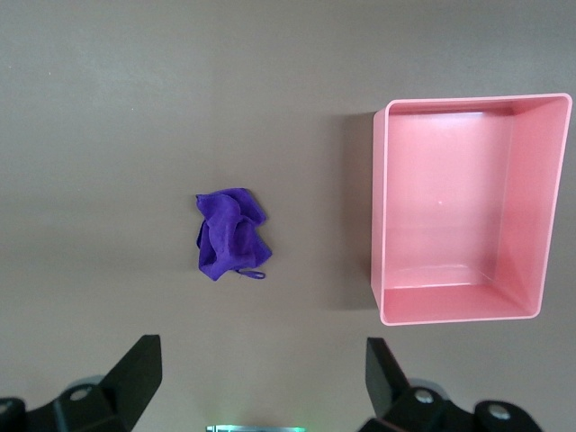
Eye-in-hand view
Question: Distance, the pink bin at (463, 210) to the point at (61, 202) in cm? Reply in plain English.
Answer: ~66.4cm

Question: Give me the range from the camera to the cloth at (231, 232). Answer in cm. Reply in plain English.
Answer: It's roughly 51.7cm from the lens.

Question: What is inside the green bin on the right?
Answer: The bin is pink, and it's empty.

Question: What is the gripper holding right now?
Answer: The gripper isn't holding anything.

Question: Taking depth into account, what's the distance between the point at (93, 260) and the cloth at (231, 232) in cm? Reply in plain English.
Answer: Around 26.7cm, point to point.

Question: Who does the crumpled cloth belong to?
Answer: I can't tell from the photo who owns the cloth.

